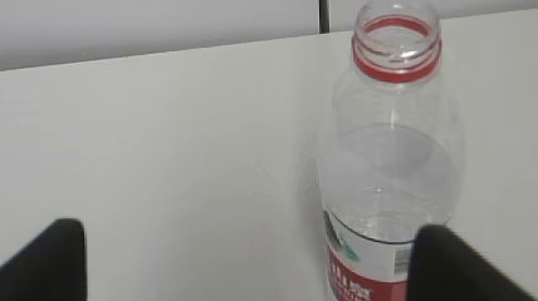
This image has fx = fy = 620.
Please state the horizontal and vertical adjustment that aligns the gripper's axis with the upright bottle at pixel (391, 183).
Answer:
right: 5.6 cm, down: 4.8 cm
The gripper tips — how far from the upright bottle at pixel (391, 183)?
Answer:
13.9 cm
